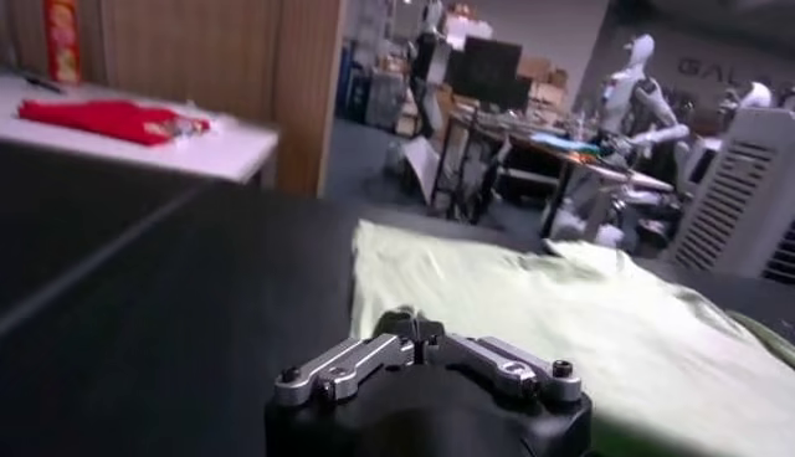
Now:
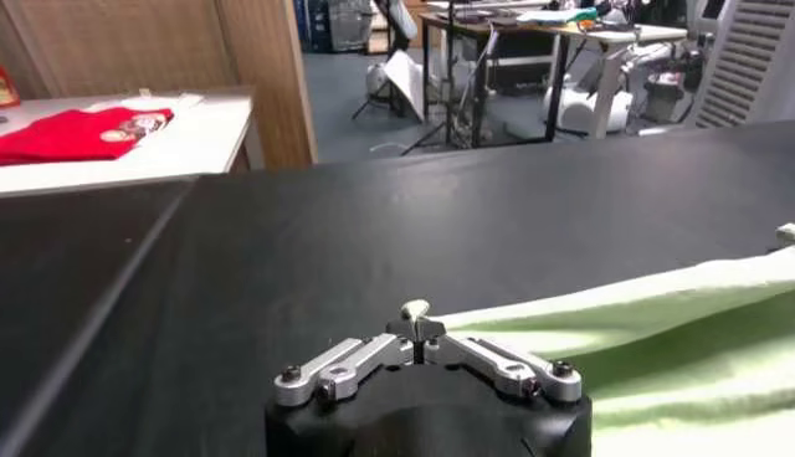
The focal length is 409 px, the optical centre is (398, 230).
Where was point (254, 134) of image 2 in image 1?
[272, 167]
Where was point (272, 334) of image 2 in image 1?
[242, 307]
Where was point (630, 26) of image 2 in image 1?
[625, 170]
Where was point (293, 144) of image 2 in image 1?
[303, 184]
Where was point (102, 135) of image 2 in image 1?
[145, 126]
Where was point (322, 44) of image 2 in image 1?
[356, 113]
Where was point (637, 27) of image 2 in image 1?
[630, 172]
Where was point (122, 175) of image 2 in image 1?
[152, 161]
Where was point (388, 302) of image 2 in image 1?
[345, 311]
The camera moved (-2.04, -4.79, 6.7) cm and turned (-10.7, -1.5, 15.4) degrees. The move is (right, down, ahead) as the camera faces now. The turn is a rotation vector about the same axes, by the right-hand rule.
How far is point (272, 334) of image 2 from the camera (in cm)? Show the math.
In image 1: (242, 307)
Lens distortion: small
Without the rotation = (242, 307) rotated by (10.7, 1.5, -15.4) degrees = (273, 266)
Parallax in y = 266 - 334 = -68 px
Pixels from centre = 266 - 230 = 36 px
Depth = (focal length × move down - pixels from centre × move ahead) / parallax = (409 × (-4.79) - 36 × 6.7) / (-68) = (-1959.11 - 241.2) / (-68) = -2200.31 / (-68) = 32.4 cm
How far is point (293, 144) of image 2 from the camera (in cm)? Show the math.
In image 1: (303, 184)
Lens distortion: small
Without the rotation = (303, 184) rotated by (10.7, 1.5, -15.4) degrees = (292, 132)
Parallax in y = 132 - 144 = -12 px
Pixels from centre = 132 - 230 = -98 px
Depth = (focal length × move down - pixels from centre × move ahead) / parallax = (409 × (-4.79) - (-98) × 6.7) / (-12) = (-1959.11 - (-656.6)) / (-12) = -1302.51 / (-12) = 108.5 cm
